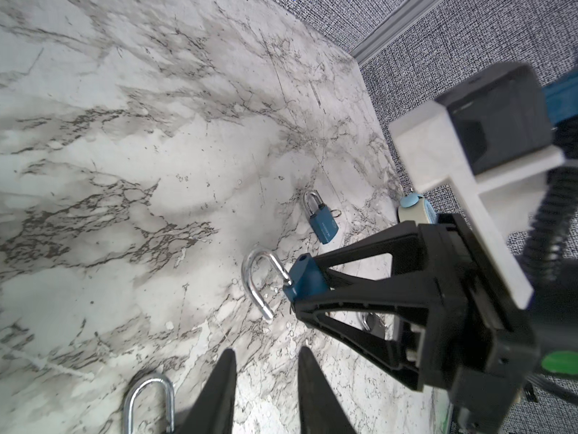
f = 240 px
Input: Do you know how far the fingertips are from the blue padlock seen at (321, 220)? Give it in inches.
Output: Distance is 8.5 in.
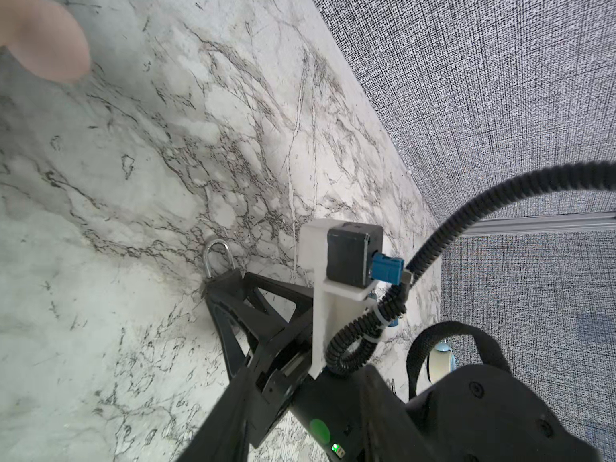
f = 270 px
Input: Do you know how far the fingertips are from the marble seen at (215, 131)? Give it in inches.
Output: Distance is 8.7 in.
